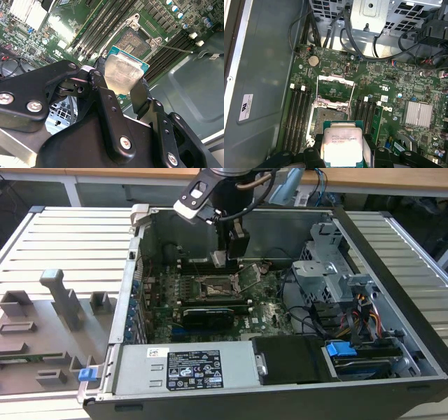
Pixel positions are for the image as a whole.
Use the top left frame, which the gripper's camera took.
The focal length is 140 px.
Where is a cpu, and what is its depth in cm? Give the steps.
Location: (123, 72)
Opposite edges: (104, 63), (136, 82)
Size in pixels = √((136 - 104)² + (82 - 63)²) = 37 px
Actual size ≈ 4.1 cm
Depth = focal length × actual size / size in pixels = 140 × 4.1 / 37 = 15.5 cm
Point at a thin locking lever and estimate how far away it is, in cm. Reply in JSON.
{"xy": [175, 48], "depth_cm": 24.4}
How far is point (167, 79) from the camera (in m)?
0.265
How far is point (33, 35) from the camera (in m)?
0.232
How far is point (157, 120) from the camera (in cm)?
9.3
